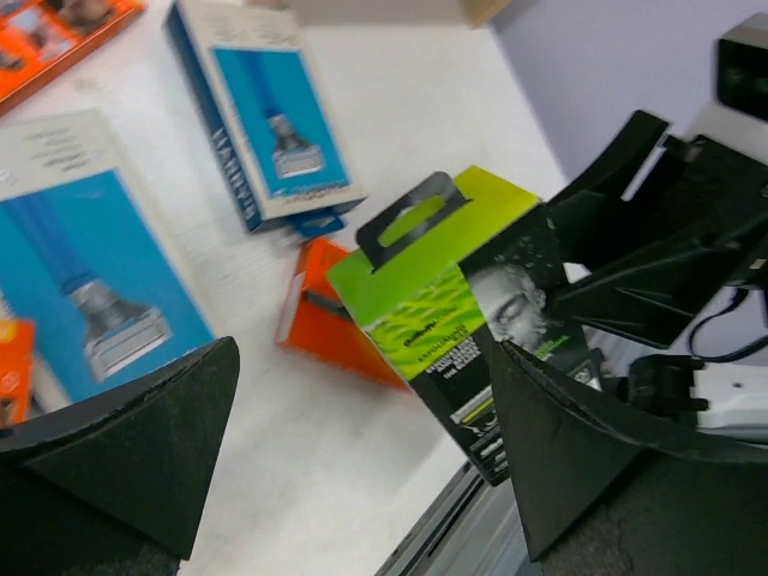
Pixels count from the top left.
* **the orange pack near (316, 327) L/R:** Left
* **L/R of the box near (276, 144) w.r.t. gripper:** Left
* **TCP to the orange pack near (316, 327) along tool axis:** 137 millimetres
